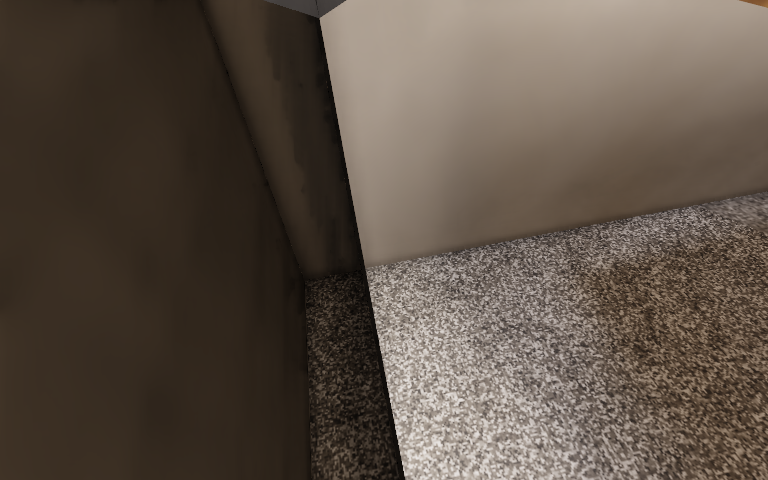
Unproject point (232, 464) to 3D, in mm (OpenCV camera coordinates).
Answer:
(-140, 207, 335)

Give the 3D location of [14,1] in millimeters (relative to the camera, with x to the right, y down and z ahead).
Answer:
(-190, -123, 186)

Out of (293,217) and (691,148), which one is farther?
(691,148)

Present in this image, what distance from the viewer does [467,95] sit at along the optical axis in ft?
2.184

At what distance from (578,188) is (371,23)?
2.060ft

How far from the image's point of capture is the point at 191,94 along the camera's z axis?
15.86 inches

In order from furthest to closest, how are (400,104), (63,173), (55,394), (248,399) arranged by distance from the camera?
(400,104), (248,399), (63,173), (55,394)

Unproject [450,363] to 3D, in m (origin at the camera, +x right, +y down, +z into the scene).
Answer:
(0.137, 0.254, 0.746)

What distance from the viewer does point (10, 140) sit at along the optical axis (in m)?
0.169

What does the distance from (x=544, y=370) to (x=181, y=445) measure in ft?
2.178

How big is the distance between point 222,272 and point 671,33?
848mm

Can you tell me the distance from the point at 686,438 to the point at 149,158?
0.877 meters

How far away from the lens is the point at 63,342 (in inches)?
7.00

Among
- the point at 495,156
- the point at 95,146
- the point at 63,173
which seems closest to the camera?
the point at 63,173

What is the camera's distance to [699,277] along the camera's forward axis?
84.7cm

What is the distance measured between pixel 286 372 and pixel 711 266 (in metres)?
0.993

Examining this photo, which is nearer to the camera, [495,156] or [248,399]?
[248,399]

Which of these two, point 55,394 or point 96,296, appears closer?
point 55,394

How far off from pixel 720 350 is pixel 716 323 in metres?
0.067

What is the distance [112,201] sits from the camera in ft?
0.769

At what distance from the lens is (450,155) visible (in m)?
0.750

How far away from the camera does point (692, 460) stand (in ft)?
1.960

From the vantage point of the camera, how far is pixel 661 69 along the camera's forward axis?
2.302 ft
